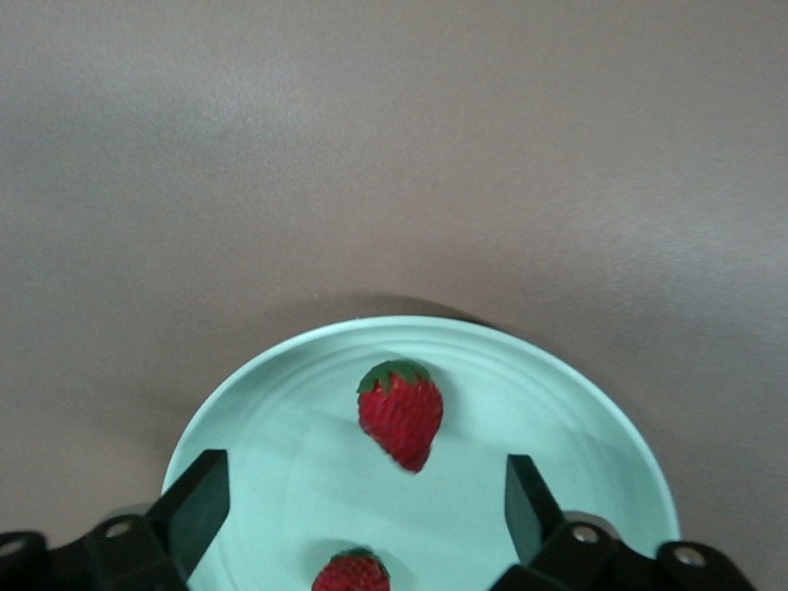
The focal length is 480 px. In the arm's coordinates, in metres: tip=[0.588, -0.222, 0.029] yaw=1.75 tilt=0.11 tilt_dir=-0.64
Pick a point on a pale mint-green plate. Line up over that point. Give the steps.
Pale mint-green plate: pixel (315, 489)
Where the gripper would land: (378, 441)
Gap right in the image ≈ -0.027 m
Gap up in the image ≈ -0.022 m
Image right, in the arm's axes = (cos(yaw), sin(yaw)) = (cos(1.75), sin(1.75)) = (-0.178, 0.984)
Image up, in the arm's axes = (-sin(yaw), cos(yaw)) = (-0.984, -0.178)
Move = gap right × image right + gap up × image up = -0.027 × (-0.178, 0.984) + (-0.022) × (-0.984, -0.178) = (0.026, -0.023) m
Goal = tip + move = (0.588, -0.222) + (0.026, -0.023) = (0.614, -0.245) m
Length of the move = √(0.026² + (-0.023)²) = 0.035 m
Already lined up (within 0.02 m)? 0.035 ≥ 0.02, so no
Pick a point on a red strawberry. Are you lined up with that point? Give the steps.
Red strawberry: pixel (400, 403)
Where the gripper would land: (378, 441)
Gap right in the image ≈ 0.011 m
Gap up in the image ≈ 0.025 m
Image right, in the arm's axes = (cos(yaw), sin(yaw)) = (cos(1.75), sin(1.75)) = (-0.178, 0.984)
Image up, in the arm's axes = (-sin(yaw), cos(yaw)) = (-0.984, -0.178)
Move = gap right × image right + gap up × image up = 0.011 × (-0.178, 0.984) + 0.025 × (-0.984, -0.178) = (-0.027, 0.006) m
Goal = tip + move = (0.588, -0.222) + (-0.027, 0.006) = (0.561, -0.216) m
Length of the move = √((-0.027)² + 0.006²) = 0.028 m
Lined up (within 0.02 m)? 0.028 ≥ 0.02, so no
